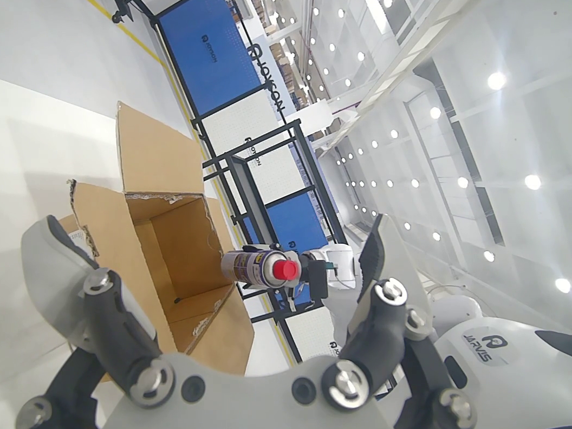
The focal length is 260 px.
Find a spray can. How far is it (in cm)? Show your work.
Location: (266, 268)
Endpoints: (259, 285), (262, 250)
Apparent size = √((262 − 259)² + (285 − 250)²) = 35 px
Actual size ≈ 6.2 cm
Distance = focal length × actual size / apparent size = 260 × 6.2 / 35 = 46.1 cm
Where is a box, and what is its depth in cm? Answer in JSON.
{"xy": [160, 232], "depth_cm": 64.8}
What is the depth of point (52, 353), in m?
0.323
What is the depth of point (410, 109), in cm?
492.4
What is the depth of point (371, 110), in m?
5.697
